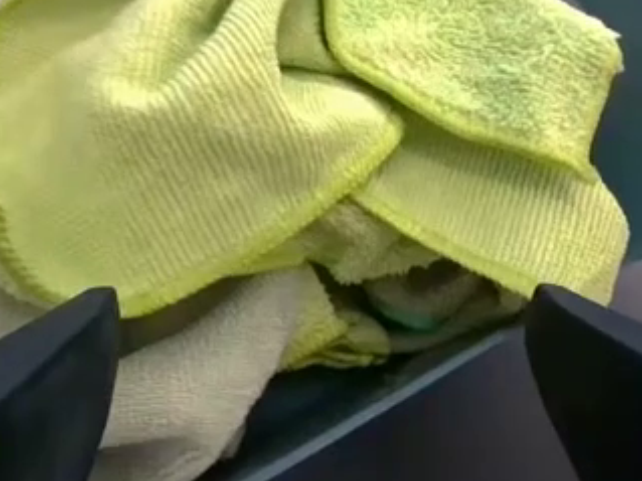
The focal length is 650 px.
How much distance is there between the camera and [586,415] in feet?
0.307

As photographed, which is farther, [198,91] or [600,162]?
[600,162]

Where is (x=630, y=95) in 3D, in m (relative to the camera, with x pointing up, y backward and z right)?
(0.051, -0.233, 0.108)

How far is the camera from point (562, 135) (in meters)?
0.167

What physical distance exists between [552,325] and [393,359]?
0.129 metres

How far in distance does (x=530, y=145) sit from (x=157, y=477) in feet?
0.403

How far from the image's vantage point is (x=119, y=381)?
155mm

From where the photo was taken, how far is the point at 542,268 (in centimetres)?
16.7

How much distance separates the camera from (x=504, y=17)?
0.602ft

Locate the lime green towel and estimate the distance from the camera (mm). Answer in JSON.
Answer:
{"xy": [240, 73], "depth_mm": 136}

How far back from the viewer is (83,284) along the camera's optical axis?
0.141 meters

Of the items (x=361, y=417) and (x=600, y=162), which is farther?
(x=600, y=162)

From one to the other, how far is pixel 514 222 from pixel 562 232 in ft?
0.041

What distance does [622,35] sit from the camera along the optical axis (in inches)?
9.12

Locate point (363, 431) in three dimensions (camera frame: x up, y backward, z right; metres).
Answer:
(-0.073, -0.257, 0.016)

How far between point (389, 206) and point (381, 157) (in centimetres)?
1.3

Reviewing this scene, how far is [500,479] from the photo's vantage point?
26.3cm
